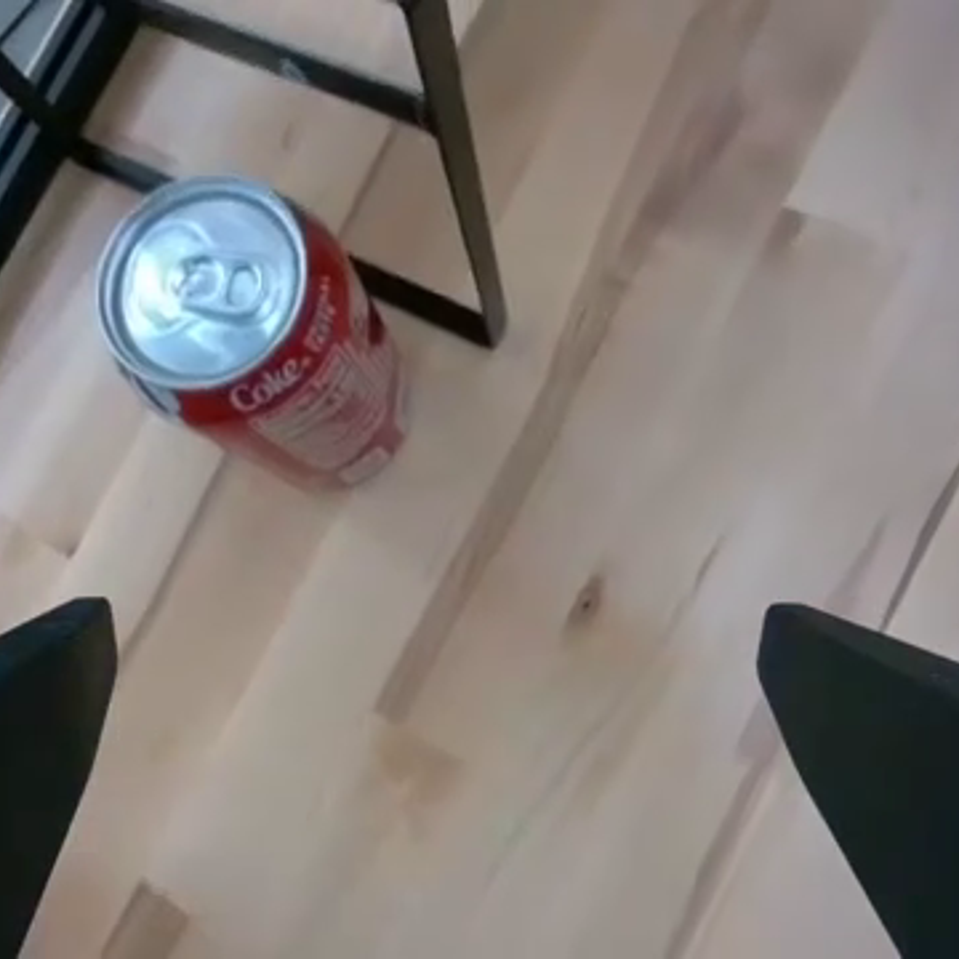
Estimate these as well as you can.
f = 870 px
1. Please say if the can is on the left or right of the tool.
left
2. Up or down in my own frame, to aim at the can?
up
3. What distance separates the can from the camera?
20.2 cm
